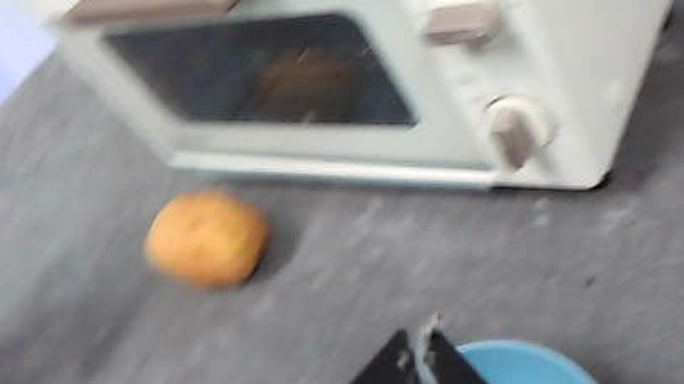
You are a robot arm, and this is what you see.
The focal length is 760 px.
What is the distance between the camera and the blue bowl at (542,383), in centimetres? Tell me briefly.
The depth of the blue bowl at (542,383) is 34 centimetres.
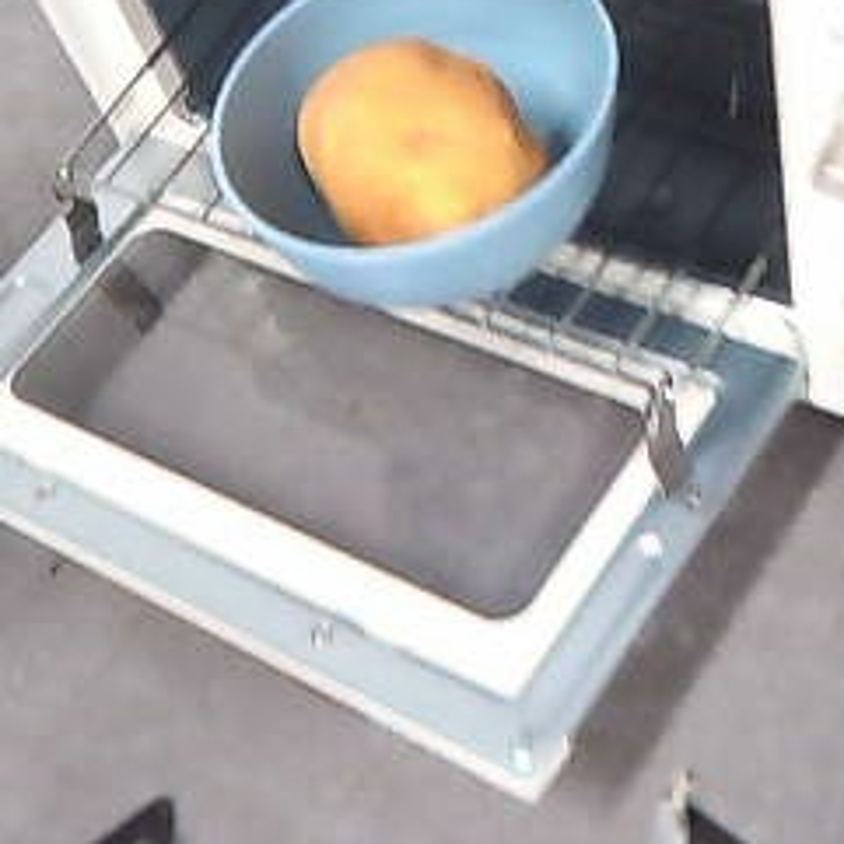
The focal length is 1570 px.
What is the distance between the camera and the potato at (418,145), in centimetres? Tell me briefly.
The depth of the potato at (418,145) is 44 centimetres.
